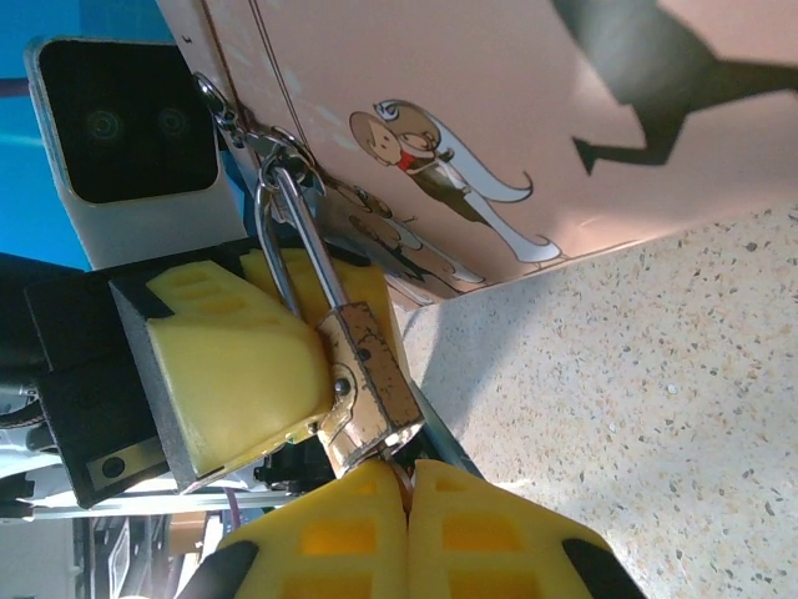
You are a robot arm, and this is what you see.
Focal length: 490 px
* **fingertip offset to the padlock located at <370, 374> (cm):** left 0.7, up 2.3, forward 0.3
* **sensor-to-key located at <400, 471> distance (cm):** 8.4
